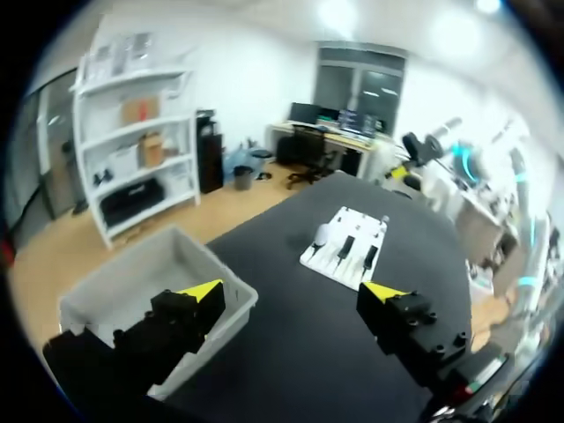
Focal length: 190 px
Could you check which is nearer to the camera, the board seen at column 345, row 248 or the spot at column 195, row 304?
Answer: spot at column 195, row 304
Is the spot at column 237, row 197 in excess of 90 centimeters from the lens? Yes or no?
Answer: Yes.
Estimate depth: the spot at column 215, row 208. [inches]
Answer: 73.4
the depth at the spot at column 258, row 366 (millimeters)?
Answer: 194
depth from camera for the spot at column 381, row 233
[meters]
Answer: 0.497
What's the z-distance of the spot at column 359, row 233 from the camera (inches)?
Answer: 19.0
